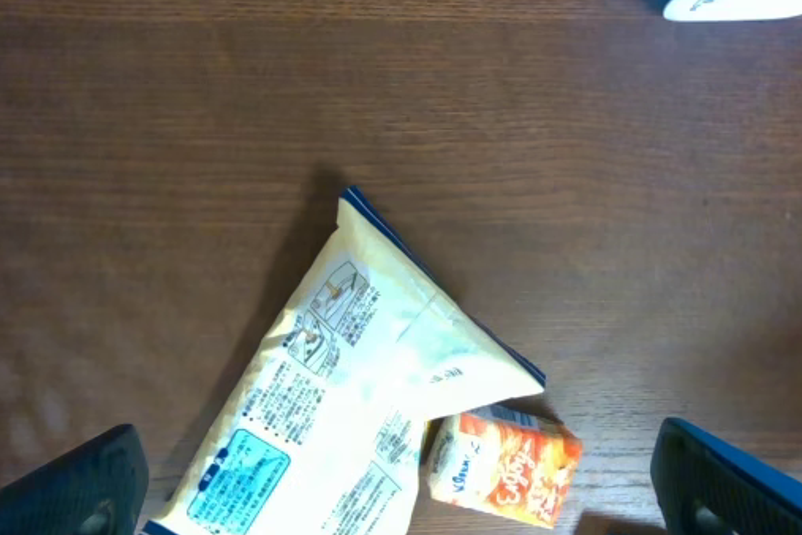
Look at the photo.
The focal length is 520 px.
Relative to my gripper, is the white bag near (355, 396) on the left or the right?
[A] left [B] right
A
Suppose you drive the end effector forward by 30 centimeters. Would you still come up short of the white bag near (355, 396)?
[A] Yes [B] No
B
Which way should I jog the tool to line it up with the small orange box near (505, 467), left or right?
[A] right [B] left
A
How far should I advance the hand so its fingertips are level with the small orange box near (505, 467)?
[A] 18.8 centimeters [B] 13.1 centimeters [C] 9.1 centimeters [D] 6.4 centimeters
B
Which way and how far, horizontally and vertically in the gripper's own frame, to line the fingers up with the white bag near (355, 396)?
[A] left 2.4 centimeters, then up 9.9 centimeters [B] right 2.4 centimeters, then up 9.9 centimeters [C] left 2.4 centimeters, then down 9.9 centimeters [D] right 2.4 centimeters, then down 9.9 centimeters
C
